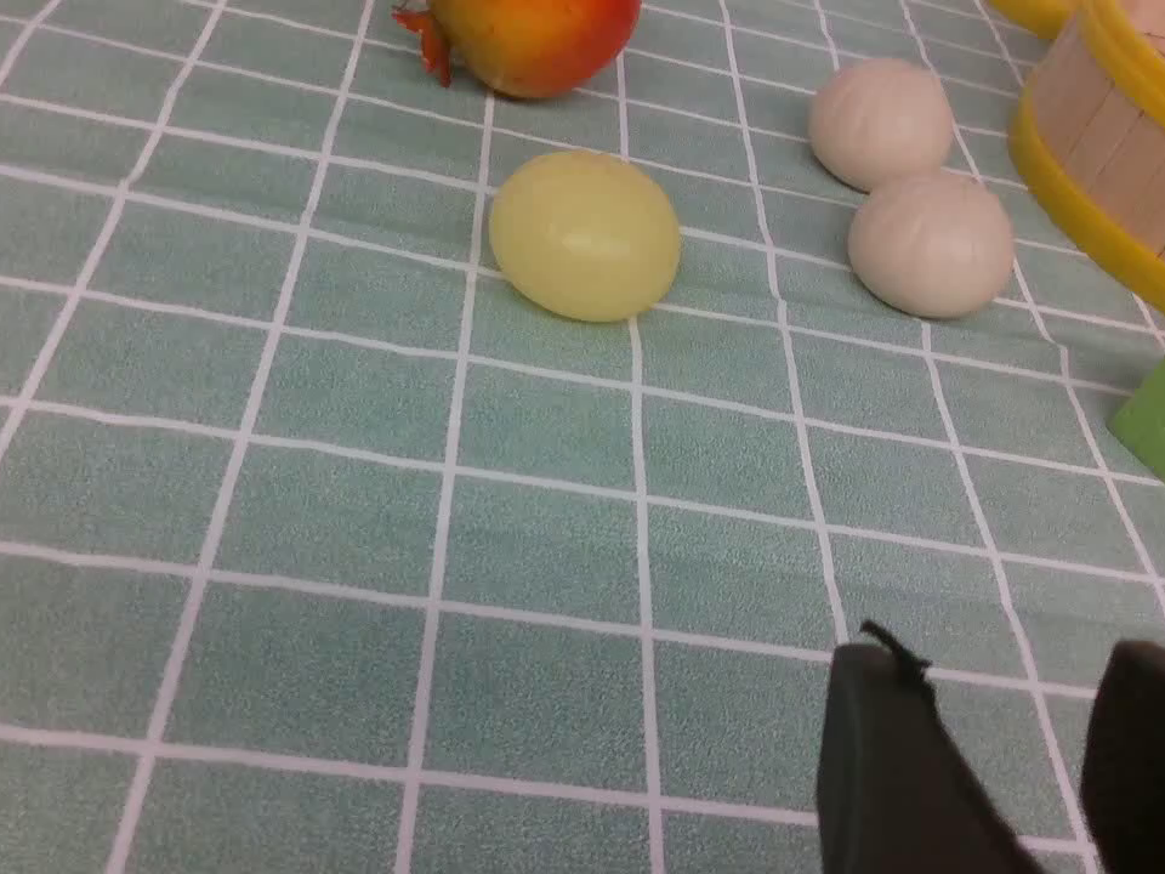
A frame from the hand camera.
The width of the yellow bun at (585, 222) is five centimetres.
